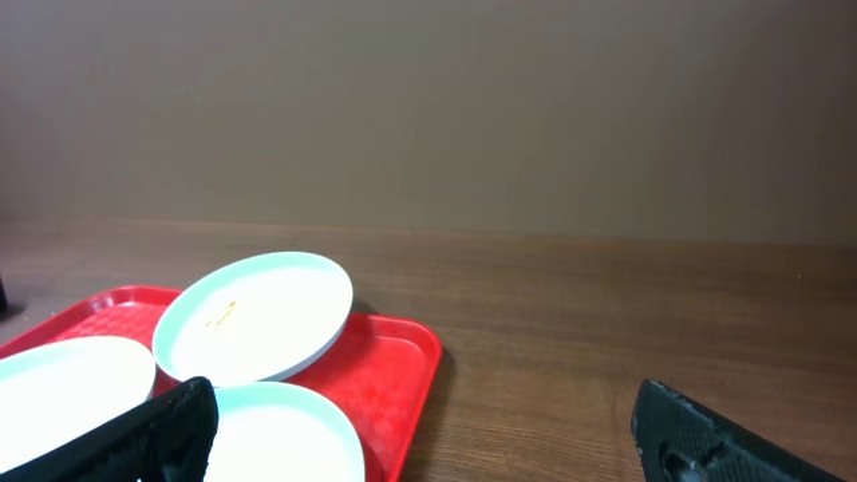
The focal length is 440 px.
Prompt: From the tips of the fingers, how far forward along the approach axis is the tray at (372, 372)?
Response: 8 in.

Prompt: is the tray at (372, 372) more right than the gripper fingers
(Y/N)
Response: N.

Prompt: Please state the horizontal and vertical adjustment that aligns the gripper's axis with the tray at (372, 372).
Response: Left 2 in / down 7 in.

